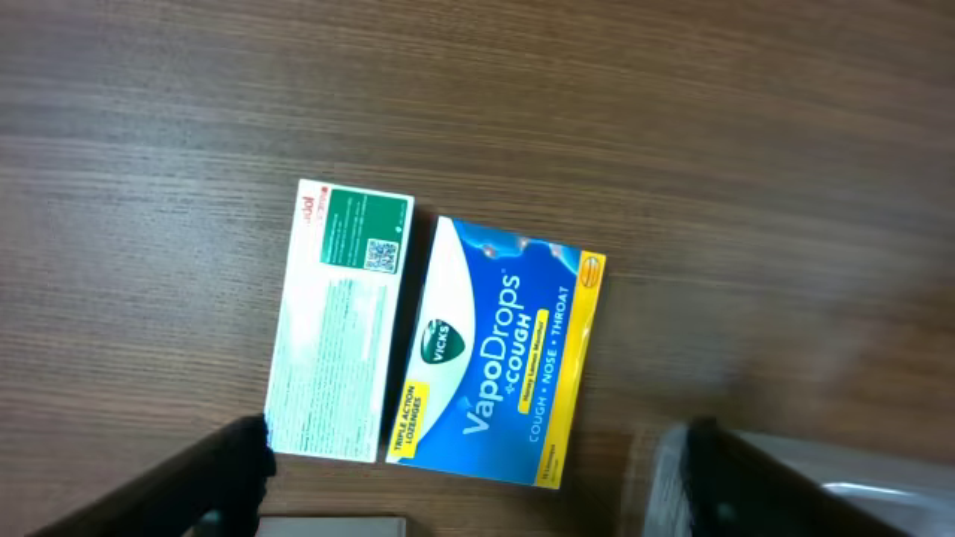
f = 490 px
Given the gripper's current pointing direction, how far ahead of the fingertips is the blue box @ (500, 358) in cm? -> About 10.7 centimeters, forward only.
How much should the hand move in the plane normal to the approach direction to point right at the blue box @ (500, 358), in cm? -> Move the gripper 1.1 centimeters right and 5.9 centimeters down.
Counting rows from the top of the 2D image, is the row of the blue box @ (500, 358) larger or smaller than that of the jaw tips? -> The row number is smaller for the blue box @ (500, 358).
